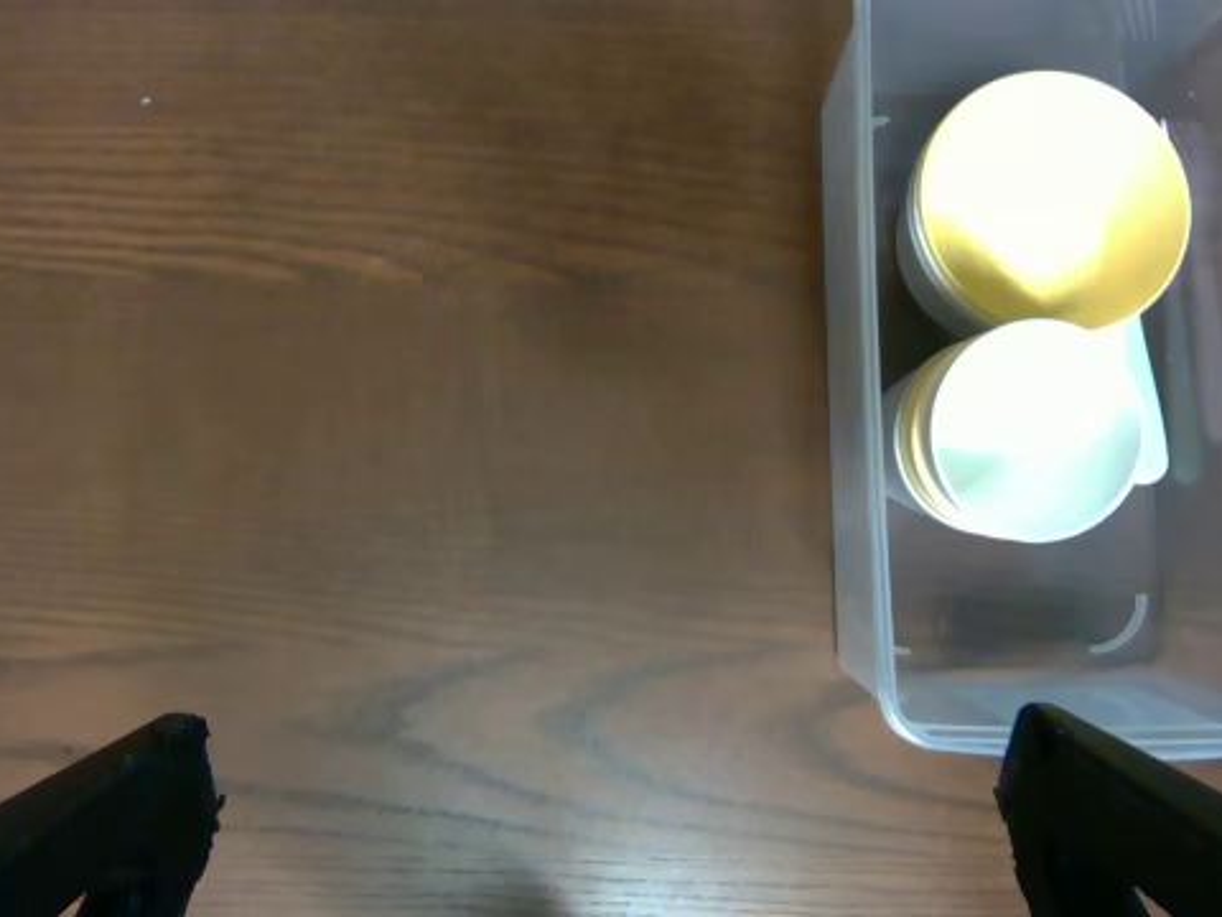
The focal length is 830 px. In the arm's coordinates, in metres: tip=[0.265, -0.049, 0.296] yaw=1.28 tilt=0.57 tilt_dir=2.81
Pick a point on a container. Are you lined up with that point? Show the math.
Container: at (1177, 622)
Where the gripper would land: (571, 603)
Error right in the picture ≈ 0.297 m
Error up in the picture ≈ -0.007 m
Picture right, in the arm's axes = (cos(yaw), sin(yaw)) = (cos(1.28), sin(1.28)) = (0.287, 0.958)
Picture up, in the arm's axes = (-sin(yaw), cos(yaw)) = (-0.958, 0.287)
Move = error right × picture right + error up × picture up = 0.297 × (0.287, 0.958) + (-0.007) × (-0.958, 0.287) = (0.092, 0.283) m
New position = tip + move = (0.265, -0.049) + (0.092, 0.283) = (0.357, 0.234) m
Length of the move = √(0.092² + 0.283²) = 0.298 m
Lined up (within 0.02 m)? 0.298 ≥ 0.02, so no
